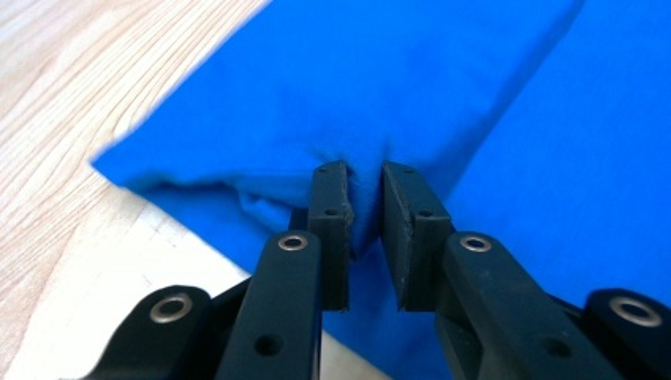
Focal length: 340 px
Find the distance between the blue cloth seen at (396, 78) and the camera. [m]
0.150 m
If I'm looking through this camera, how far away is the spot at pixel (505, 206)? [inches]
4.4 in
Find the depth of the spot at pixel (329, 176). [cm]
10.0 cm
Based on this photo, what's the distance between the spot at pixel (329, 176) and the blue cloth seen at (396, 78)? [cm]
7.3 cm
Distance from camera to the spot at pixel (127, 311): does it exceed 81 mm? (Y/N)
Y
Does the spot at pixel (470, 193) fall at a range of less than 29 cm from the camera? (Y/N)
Y
